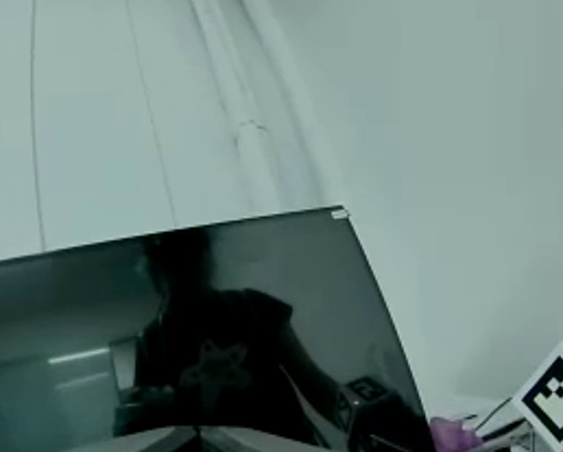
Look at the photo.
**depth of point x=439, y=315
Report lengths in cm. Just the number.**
92.7

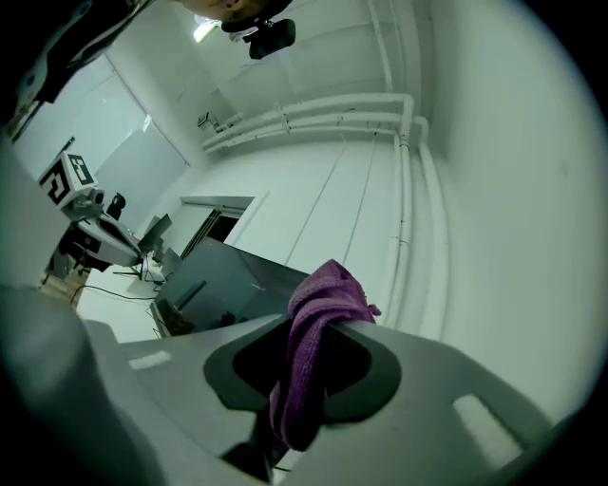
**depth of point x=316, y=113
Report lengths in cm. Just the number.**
137.7

